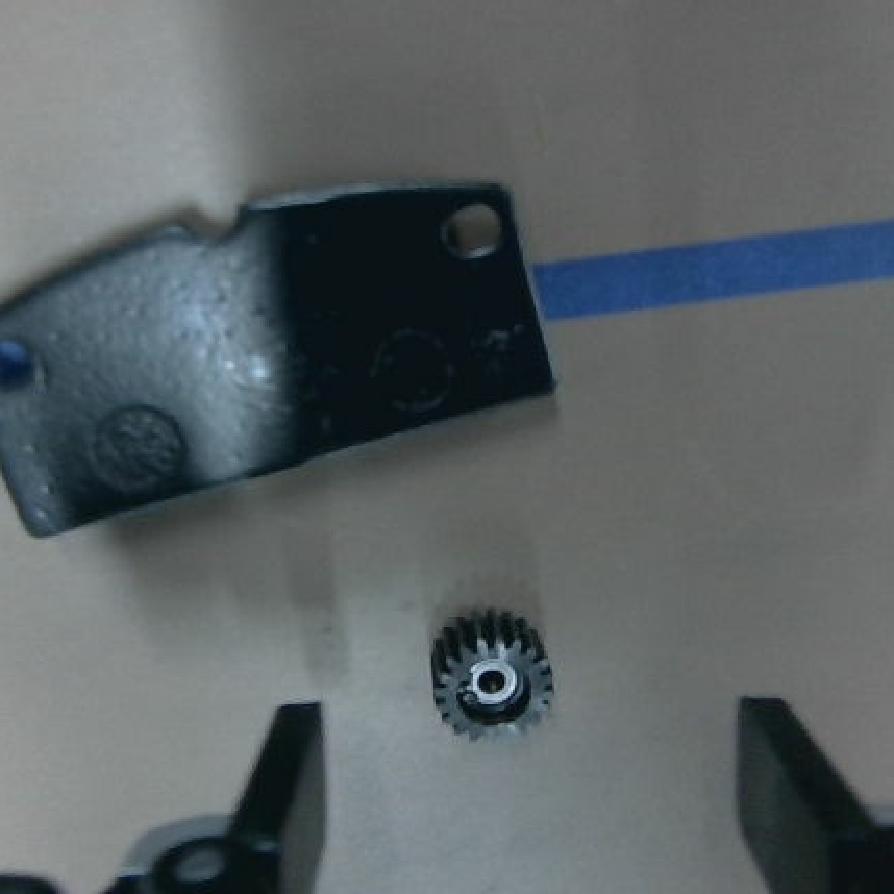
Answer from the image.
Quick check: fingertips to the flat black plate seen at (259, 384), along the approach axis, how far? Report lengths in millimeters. 9 mm.
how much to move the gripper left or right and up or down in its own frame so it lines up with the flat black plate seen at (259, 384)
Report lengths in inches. Left by 1.8 in, then up by 2.3 in.
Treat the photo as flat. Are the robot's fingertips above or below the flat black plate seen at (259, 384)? Below.
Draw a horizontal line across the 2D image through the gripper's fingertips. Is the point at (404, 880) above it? No.
